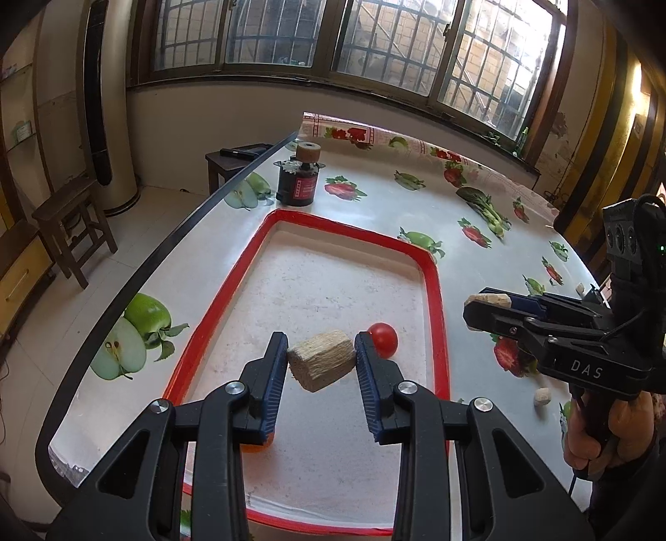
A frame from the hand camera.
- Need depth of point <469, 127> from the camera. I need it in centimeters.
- around 110.5 cm
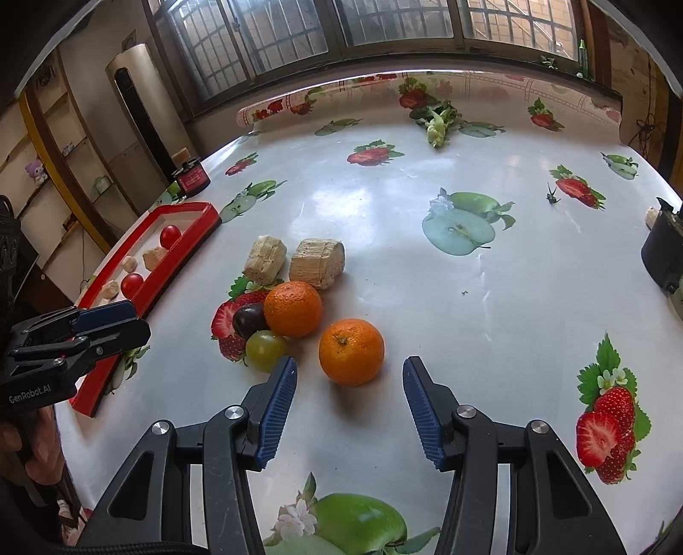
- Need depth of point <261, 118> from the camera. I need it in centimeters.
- around 47.9 cm
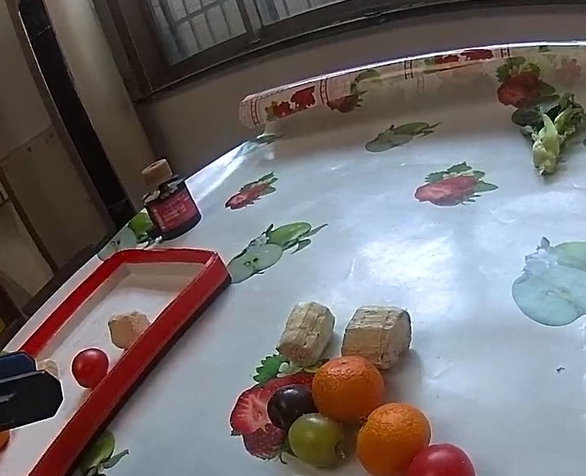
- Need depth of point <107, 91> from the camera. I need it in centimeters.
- around 201.0 cm
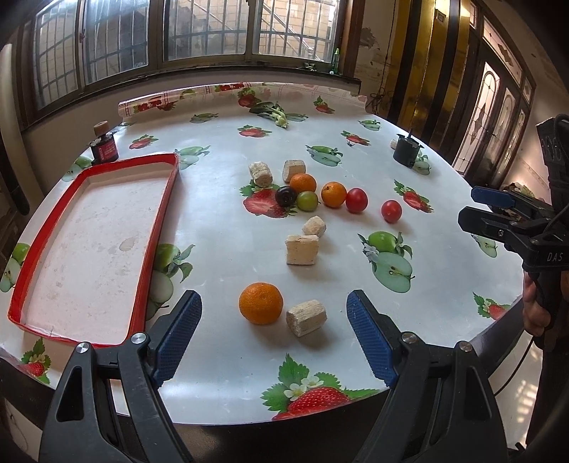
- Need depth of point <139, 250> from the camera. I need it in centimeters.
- around 21.4 cm
